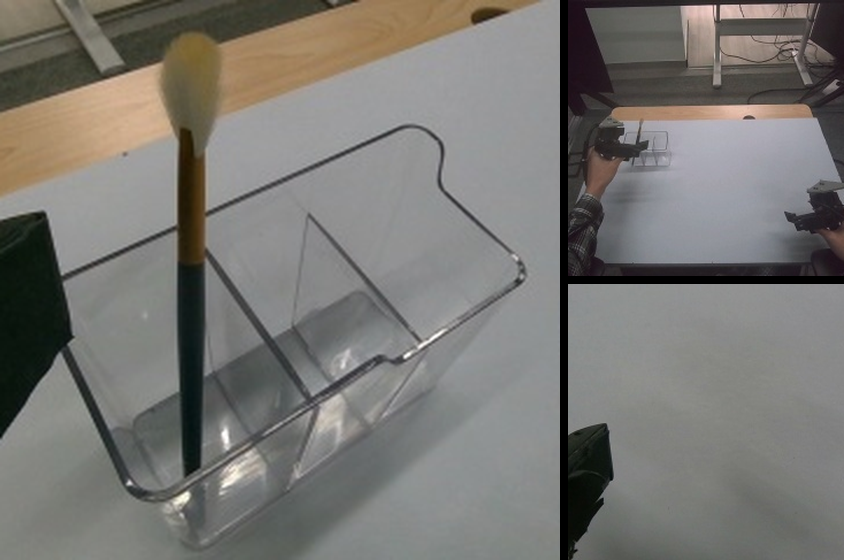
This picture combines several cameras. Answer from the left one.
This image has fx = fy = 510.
Q1. How much is the distance from pixel (71,227) to the brush near (189,304)?
Options: 9.7 in | 6.1 in
A1. 6.1 in

Q2. How much is the distance from pixel (239,61) to pixel (273,171)?
Options: 26.0 in | 5.7 in | 12.2 in | 2.7 in
A2. 5.7 in

Q3. How much is the distance from pixel (526,409) to pixel (404,493)?
Options: 2.7 in | 4.0 in
A3. 2.7 in

Q4. How much is the distance from pixel (309,420) to pixel (278,194)?
Options: 1.8 in | 2.7 in
A4. 2.7 in

Q5. delta depth pixel (71,227) vs the brush near (189,304)?
Options: 9.3 in | 2.7 in | 5.0 in
A5. 5.0 in

Q6. Camera-to-pixel (309,420) range?
Options: 4.8 in | 7.9 in
A6. 4.8 in

